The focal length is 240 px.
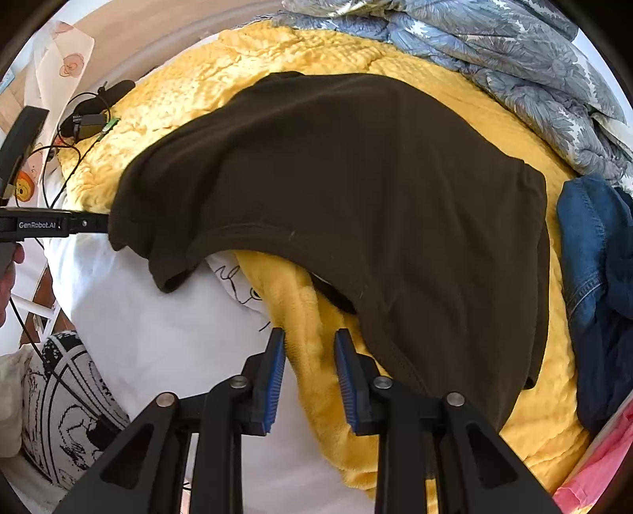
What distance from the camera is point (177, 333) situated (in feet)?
0.615

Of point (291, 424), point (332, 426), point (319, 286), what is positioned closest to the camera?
point (332, 426)

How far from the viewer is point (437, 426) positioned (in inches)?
2.42

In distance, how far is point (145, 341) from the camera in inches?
7.26

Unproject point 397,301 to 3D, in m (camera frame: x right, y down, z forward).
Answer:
(0.058, 0.019, 0.152)

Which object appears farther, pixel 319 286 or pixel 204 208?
pixel 204 208

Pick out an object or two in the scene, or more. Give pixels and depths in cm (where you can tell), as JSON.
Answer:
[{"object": "sheet", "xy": [158, 335], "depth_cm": 18.7}, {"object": "grey floral quilt", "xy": [494, 51]}, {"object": "black-and-white cushion", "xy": [63, 403]}, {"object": "blanket", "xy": [308, 316], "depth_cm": 12.7}, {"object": "shirt", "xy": [356, 198], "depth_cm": 16.9}]

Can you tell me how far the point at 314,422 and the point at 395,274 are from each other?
0.106m

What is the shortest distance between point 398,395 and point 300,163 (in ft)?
0.547

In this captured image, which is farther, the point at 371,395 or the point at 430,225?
the point at 430,225

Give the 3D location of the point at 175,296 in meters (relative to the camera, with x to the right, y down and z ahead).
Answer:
(-0.124, 0.022, 0.199)

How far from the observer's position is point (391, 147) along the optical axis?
179mm

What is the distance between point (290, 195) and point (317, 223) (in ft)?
0.097

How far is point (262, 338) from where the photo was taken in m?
0.185

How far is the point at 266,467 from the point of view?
14.6cm

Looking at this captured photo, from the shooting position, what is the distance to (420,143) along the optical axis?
18.3 cm

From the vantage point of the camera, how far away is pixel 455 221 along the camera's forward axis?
16.6 cm

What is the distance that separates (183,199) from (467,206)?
0.759 feet
